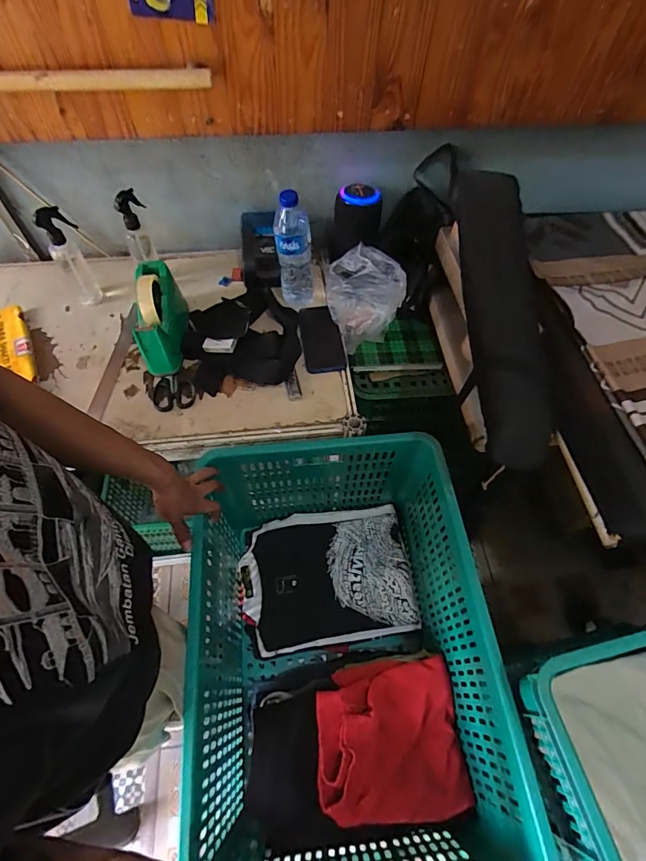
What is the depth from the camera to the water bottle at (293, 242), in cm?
80.7
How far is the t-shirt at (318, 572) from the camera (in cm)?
90.1
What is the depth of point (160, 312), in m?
0.77
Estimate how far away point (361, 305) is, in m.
0.79
